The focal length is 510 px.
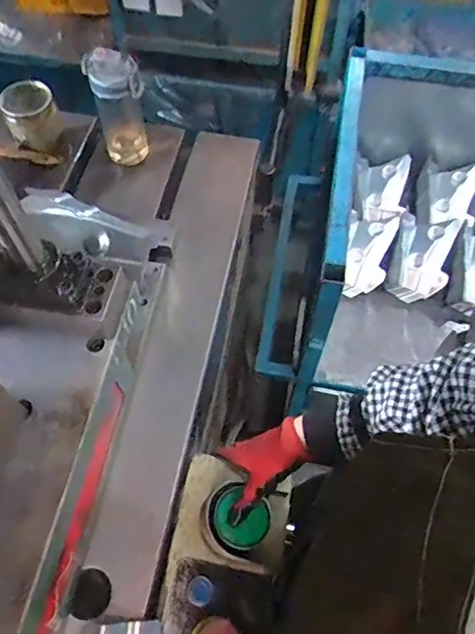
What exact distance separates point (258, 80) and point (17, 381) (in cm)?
150.2

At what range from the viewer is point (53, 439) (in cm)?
51.0

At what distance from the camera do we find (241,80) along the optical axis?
175.1 cm

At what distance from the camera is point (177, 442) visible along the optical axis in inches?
26.42

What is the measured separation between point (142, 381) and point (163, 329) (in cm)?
8.6

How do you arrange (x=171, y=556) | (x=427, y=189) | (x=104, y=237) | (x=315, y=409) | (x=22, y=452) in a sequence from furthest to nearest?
(x=427, y=189)
(x=315, y=409)
(x=104, y=237)
(x=171, y=556)
(x=22, y=452)

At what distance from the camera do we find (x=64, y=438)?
514mm

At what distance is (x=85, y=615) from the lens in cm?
54.5

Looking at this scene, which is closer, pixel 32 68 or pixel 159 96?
pixel 32 68

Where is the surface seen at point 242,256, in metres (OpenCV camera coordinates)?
(0.009, -0.105, 0.879)

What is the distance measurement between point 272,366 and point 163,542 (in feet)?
2.002

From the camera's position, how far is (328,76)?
1.544 meters

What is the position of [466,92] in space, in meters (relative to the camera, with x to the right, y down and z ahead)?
(0.530, -0.519, 1.168)

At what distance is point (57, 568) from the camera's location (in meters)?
0.485

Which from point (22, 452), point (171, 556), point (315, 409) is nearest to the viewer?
point (22, 452)

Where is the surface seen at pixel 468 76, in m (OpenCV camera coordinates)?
(0.510, -0.529, 1.114)

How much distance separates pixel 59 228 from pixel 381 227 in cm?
81.0

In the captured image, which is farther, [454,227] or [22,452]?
[454,227]

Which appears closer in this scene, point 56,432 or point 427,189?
point 56,432

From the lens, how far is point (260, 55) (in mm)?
1585

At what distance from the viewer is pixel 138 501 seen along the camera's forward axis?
596 millimetres

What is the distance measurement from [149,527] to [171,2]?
1455 millimetres

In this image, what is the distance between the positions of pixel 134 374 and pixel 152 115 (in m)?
1.517
